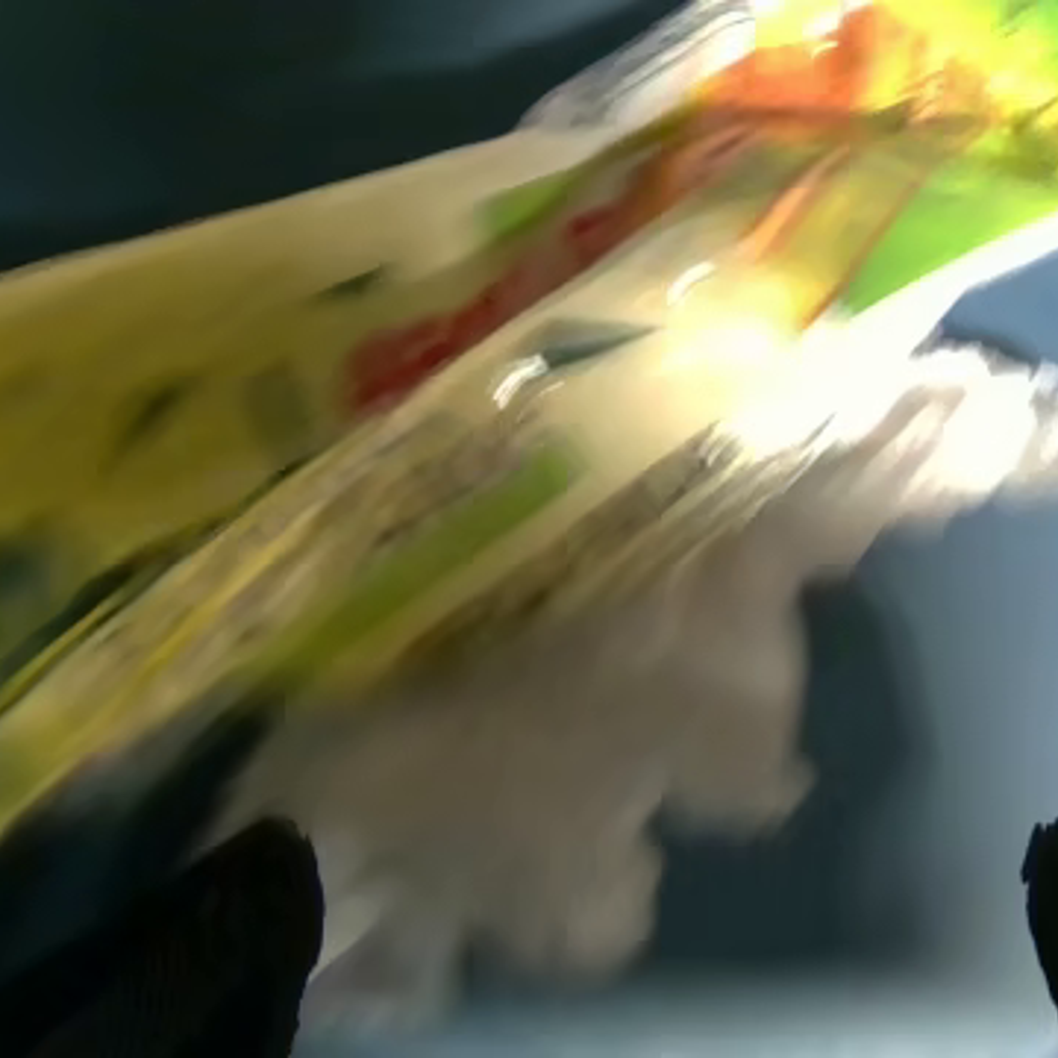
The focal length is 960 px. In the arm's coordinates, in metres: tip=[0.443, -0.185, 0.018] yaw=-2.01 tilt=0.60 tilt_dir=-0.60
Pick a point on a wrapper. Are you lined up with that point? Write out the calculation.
Wrapper: pixel (280, 445)
Going straight down, the gripper lands at: (641, 832)
Error right in the picture ≈ -0.040 m
Error up in the picture ≈ 0.043 m
Picture right, in the arm's axes = (cos(yaw), sin(yaw)) = (cos(-2.01), sin(-2.01)) = (-0.425, -0.905)
Picture up, in the arm's axes = (-sin(yaw), cos(yaw)) = (0.905, -0.425)
Move = error right × picture right + error up × picture up = -0.040 × (-0.425, -0.905) + 0.043 × (0.905, -0.425) = (0.056, 0.018) m
Goal = tip + move = (0.443, -0.185) + (0.056, 0.018) = (0.499, -0.167) m
Length of the move = √(0.056² + 0.018²) = 0.059 m
Lined up (within 0.02 m)? 0.059 ≥ 0.02, so no
